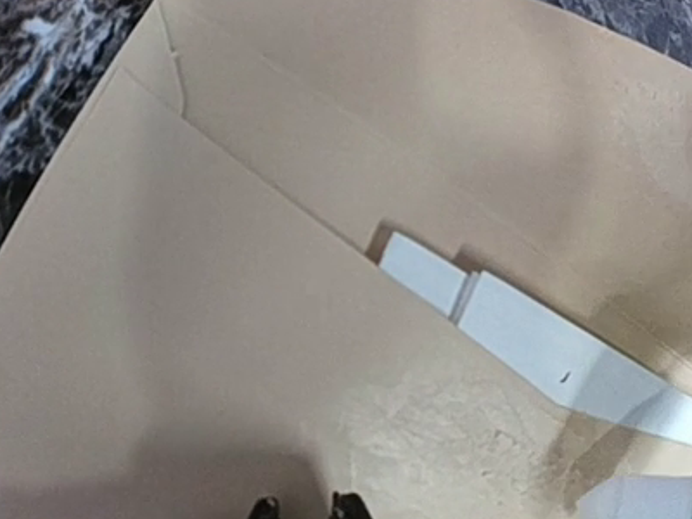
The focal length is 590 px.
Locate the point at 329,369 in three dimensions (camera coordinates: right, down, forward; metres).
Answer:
(-0.003, 0.019, 0.101)

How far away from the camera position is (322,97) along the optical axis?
9.9 centimetres

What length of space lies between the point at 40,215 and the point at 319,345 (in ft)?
0.164

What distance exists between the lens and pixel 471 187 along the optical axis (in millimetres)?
110

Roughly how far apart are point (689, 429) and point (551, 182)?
0.307 ft

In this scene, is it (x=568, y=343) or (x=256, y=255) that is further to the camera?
(x=568, y=343)

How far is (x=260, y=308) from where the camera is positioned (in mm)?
96

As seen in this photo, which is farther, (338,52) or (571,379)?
(571,379)

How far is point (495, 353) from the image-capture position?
0.373 ft

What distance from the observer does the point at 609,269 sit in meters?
0.121

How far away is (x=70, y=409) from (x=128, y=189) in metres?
0.036

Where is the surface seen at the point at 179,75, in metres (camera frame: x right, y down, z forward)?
(-0.027, -0.030, 0.090)

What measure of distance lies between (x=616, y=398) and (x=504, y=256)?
0.162 ft

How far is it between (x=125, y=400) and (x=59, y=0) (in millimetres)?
66

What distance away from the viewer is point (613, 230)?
113 mm

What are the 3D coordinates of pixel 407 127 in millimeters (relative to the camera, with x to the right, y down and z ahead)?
(11, -23, 104)

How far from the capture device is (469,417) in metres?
0.112

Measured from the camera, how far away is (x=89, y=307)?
0.085 m

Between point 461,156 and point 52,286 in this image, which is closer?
point 52,286

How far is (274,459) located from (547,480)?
0.063 metres

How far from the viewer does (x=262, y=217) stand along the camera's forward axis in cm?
9.6
